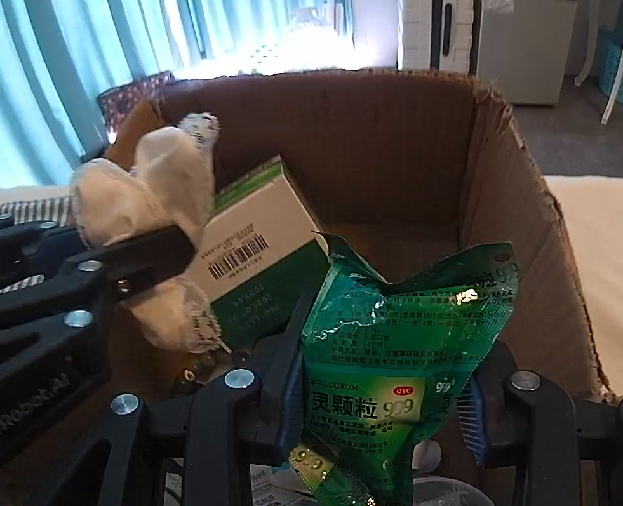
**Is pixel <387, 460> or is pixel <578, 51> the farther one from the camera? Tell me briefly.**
Pixel <578, 51>.

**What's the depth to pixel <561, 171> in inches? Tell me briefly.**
Close to 45.5 inches.

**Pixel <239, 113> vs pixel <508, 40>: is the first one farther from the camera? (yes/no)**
No

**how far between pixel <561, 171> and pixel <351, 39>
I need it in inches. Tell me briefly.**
45.1 inches

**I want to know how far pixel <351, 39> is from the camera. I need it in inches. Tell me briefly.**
Close to 65.8 inches.

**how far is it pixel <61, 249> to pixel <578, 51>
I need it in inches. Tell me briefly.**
Somewhere around 81.9 inches.

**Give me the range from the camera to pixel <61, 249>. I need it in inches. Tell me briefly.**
Close to 4.9 inches.

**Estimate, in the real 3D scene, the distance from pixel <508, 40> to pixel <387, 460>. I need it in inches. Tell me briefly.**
Somewhere around 60.8 inches.

